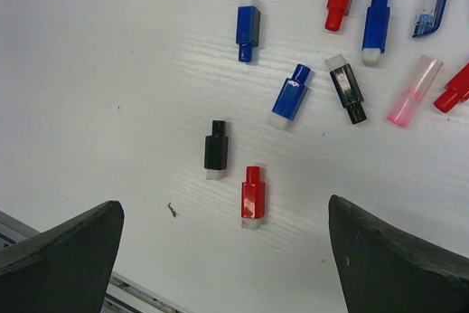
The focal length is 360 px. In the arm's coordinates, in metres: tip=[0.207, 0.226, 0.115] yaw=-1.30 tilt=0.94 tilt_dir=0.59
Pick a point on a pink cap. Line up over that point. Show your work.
Pink cap: at (428, 66)
Spot straight below the gripper: (285, 191)
Gap right in the image ~ 0.083 m
Gap up in the image ~ 0.068 m
Image right, in the arm's axes = (cos(yaw), sin(yaw)) = (cos(-1.30), sin(-1.30)) = (0.267, -0.964)
Image up, in the arm's axes = (-sin(yaw), cos(yaw)) = (0.964, 0.267)
Move = gap right * image right + gap up * image up = 0.083 * (0.267, -0.964) + 0.068 * (0.964, 0.267) = (0.088, -0.062) m
Target = tip + move = (0.207, 0.226) + (0.088, -0.062) = (0.295, 0.164) m
Length of the move = sqrt(0.088**2 + (-0.062)**2) = 0.108 m
Lined up already (within 0.02 m)? 0.108 >= 0.02, so no
